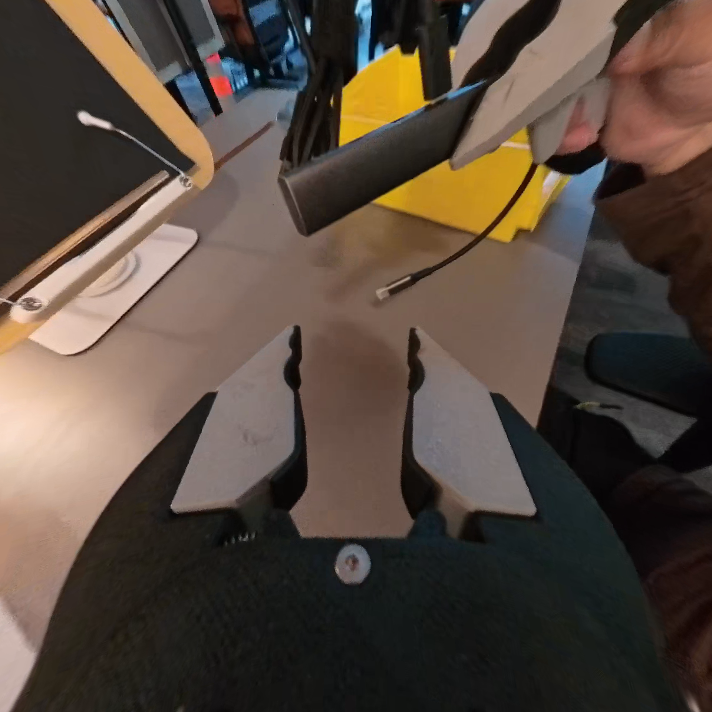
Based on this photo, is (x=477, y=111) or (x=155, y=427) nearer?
(x=477, y=111)

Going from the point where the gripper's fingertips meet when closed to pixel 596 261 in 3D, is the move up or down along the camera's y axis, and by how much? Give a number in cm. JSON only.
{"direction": "up", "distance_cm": 38.9}

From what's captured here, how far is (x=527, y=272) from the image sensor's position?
316mm

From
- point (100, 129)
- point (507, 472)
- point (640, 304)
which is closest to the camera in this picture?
point (507, 472)

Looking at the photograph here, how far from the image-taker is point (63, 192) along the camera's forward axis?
27.4 cm

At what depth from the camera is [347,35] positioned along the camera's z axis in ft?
0.465

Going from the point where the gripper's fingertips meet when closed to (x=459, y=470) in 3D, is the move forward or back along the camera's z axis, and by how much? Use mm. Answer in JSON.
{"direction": "back", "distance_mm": 83}

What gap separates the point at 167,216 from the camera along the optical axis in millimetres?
331

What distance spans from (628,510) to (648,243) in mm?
259

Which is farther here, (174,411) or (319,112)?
(174,411)

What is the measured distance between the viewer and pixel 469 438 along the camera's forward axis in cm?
7.7

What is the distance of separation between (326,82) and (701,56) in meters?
0.173

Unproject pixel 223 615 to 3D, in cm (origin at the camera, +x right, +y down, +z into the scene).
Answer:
(-2.0, 3.8, 4.4)

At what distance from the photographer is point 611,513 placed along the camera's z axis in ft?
1.012

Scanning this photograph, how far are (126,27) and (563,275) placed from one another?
949 mm

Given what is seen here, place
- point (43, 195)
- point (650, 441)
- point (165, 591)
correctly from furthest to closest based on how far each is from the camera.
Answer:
point (650, 441), point (43, 195), point (165, 591)

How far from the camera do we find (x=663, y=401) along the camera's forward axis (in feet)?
0.966

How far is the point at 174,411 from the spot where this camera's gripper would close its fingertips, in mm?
227

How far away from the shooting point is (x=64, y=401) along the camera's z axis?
30.8 cm

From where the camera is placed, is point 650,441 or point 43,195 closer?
point 43,195

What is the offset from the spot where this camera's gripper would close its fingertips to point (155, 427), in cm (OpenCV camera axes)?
(-18.6, 8.1, 12.5)

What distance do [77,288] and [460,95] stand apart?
1.114 feet

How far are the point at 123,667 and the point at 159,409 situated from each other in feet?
0.967

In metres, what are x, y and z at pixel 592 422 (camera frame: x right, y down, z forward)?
(0.292, 0.082, 0.370)

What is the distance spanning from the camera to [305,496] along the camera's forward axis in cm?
22.9

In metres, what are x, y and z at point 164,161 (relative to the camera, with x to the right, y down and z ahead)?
(-0.204, -0.208, 0.318)

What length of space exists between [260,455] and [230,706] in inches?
1.61
